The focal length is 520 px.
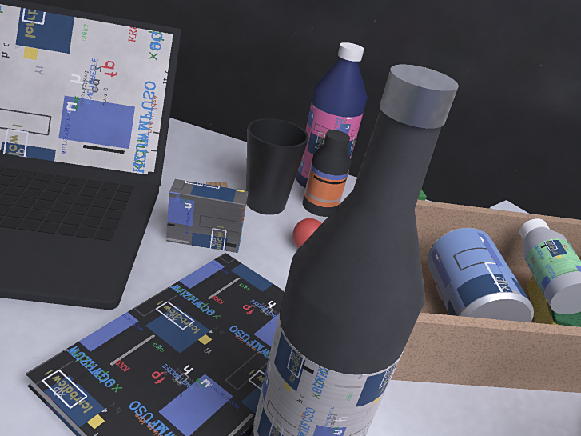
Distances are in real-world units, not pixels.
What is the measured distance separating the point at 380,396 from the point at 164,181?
459mm

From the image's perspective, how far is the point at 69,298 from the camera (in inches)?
18.63

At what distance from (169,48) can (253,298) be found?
34.2cm

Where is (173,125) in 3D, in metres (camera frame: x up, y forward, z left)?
(0.145, 0.820, 0.183)

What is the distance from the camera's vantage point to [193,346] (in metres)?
0.447

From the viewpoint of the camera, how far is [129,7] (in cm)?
116.1

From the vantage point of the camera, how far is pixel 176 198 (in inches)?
21.60

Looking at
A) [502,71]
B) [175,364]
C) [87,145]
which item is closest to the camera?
[175,364]

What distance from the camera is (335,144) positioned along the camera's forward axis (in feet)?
2.078

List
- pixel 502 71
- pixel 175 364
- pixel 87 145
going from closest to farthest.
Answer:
pixel 175 364, pixel 87 145, pixel 502 71

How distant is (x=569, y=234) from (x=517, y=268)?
0.072 metres

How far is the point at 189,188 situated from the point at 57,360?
8.61 inches

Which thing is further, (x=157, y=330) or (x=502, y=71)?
(x=502, y=71)

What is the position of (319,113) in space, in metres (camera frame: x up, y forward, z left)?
(0.134, 0.673, -0.037)

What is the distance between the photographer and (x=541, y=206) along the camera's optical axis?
3.560ft

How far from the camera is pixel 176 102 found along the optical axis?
124.2 centimetres

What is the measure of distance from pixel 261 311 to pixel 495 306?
0.712 feet

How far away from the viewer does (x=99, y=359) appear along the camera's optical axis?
0.419m

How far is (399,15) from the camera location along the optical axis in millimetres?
993

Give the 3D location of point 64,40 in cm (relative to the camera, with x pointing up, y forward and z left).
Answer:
(21.6, 63.8, 27.6)

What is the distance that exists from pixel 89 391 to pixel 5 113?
398mm

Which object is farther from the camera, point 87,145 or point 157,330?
point 87,145
